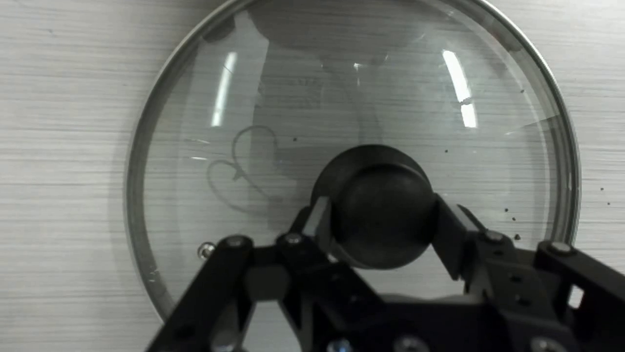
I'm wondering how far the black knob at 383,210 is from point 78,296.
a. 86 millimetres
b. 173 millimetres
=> b.
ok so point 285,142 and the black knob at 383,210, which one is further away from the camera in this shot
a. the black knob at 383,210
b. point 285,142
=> b.
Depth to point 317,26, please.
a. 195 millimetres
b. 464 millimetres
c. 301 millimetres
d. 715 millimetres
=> a.
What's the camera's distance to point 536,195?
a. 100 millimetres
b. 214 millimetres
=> b.
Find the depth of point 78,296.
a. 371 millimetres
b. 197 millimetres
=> b.
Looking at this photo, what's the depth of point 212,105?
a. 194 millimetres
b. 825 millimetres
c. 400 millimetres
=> a.
